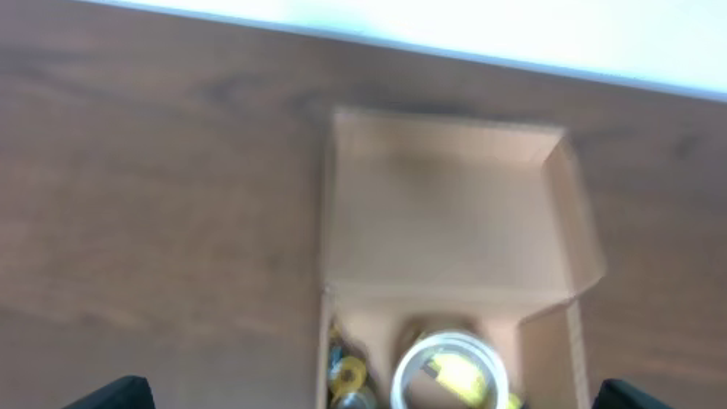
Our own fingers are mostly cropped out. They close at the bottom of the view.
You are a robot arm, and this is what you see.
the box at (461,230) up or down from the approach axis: Down
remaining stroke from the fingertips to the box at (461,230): 10.6 in
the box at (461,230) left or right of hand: Right
